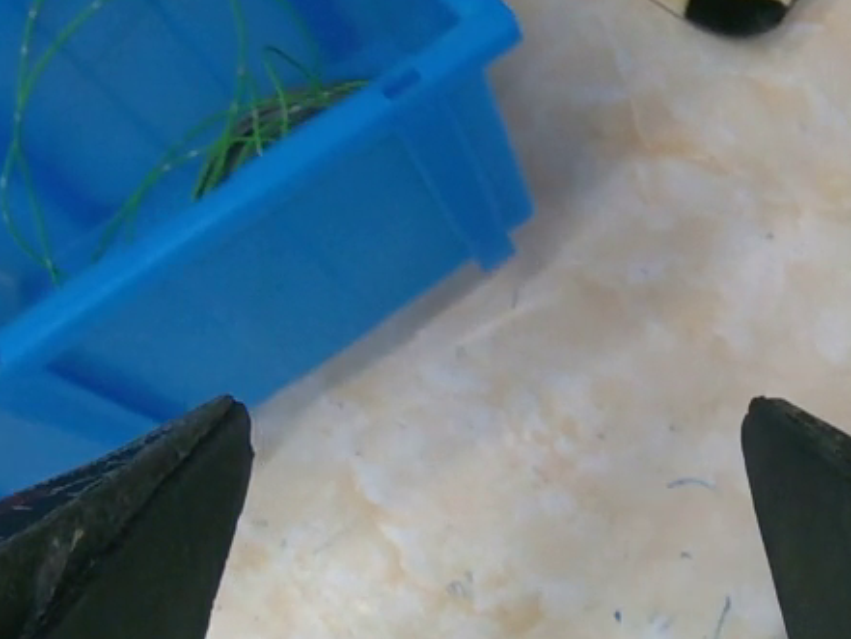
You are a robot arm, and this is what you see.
the blue bin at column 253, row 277 side-to-side offset from the fingertips - 0.077 m to the left.
remaining fingertip advance to the blue bin - 0.088 m.
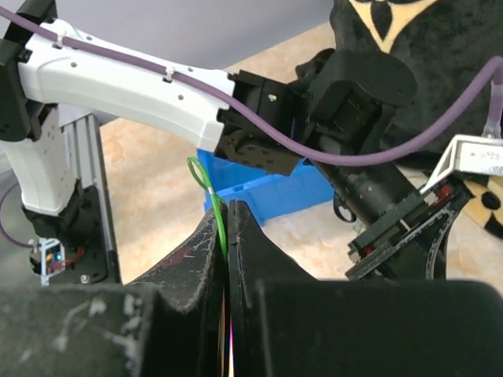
the blue bin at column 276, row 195 side-to-side offset from the fingertips - 0.054 m to the right.
remaining fingertip advance to the blue bin - 0.250 m.
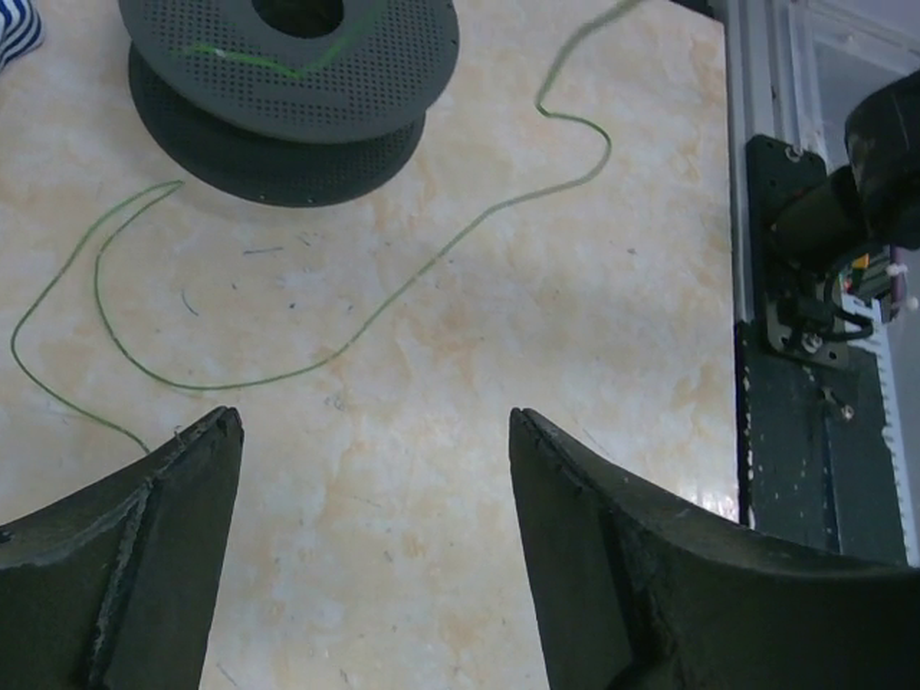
the black round spool side-to-side offset from the fingertips - 0.048 m to the left.
remaining fingertip advance to the black round spool - 0.241 m.
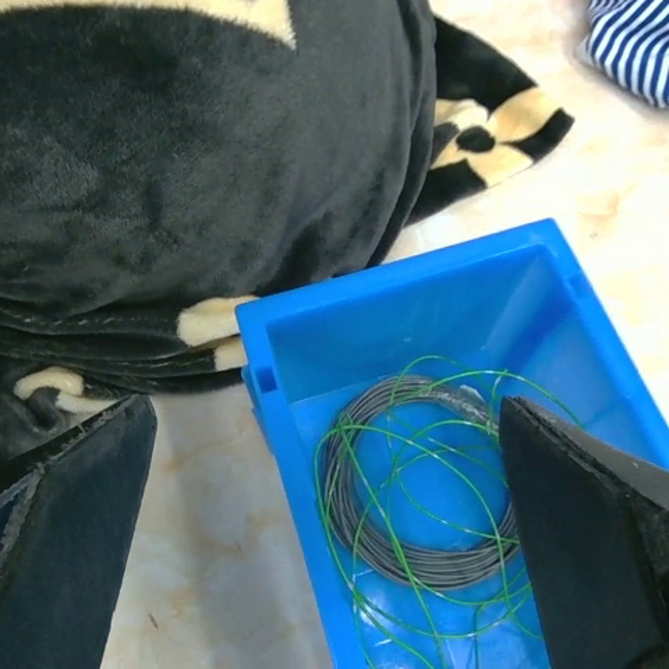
the blue bin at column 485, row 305 side-to-side offset from the fingertips - 0.081 m to the right.
remaining fingertip advance to the blue bin - 0.126 m.
